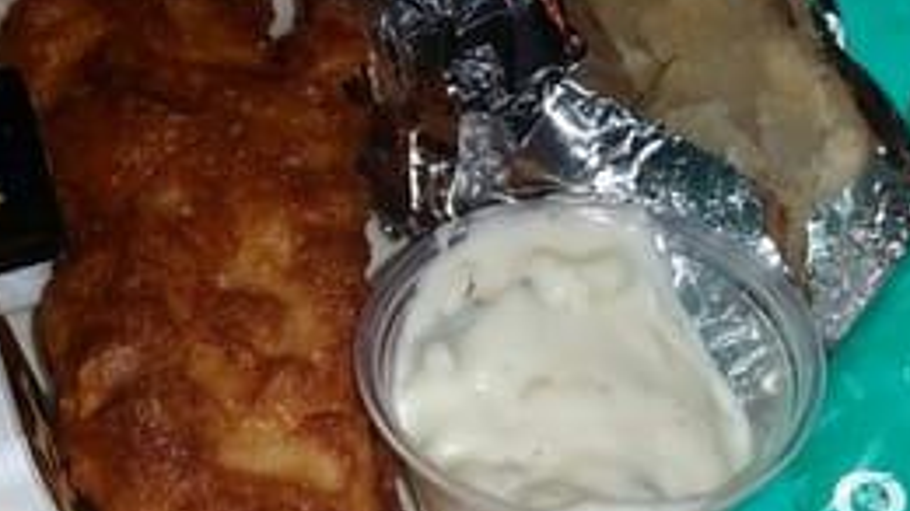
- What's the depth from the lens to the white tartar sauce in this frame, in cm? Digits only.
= 35.1
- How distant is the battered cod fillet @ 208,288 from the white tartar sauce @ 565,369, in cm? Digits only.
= 6.0
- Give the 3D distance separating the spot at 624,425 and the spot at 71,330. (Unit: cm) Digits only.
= 9.1
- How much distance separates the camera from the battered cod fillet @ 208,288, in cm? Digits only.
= 36.4
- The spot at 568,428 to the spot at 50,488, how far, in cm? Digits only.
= 8.1
